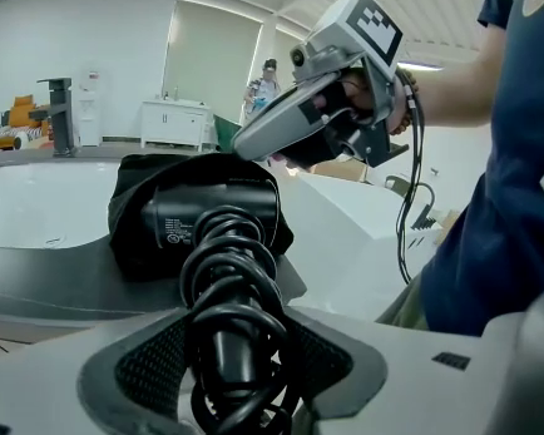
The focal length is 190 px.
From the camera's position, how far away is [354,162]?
3128 millimetres

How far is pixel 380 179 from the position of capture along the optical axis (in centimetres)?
444.4

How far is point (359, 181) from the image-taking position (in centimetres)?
321.6

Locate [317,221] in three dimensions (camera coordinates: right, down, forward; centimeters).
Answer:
(28.3, 2.3, 118.2)

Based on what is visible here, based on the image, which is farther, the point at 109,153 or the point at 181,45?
the point at 181,45

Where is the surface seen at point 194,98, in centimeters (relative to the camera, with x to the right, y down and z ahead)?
(-129.8, -216.5, 286.7)

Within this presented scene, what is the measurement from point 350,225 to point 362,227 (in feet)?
0.232

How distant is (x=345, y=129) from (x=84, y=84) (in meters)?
3.567

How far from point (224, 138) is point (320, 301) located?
2.845m

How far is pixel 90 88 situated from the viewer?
5.382ft

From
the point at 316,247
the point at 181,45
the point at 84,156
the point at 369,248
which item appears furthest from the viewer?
the point at 181,45

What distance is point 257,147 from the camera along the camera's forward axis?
0.151 m

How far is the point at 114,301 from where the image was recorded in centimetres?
11.7

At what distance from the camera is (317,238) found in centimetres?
118.4

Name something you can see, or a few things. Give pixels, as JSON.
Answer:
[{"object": "hair dryer", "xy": [212, 221]}]

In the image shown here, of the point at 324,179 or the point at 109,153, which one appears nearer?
the point at 109,153

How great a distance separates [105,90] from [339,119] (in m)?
3.696

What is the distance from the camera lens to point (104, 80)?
1.833m
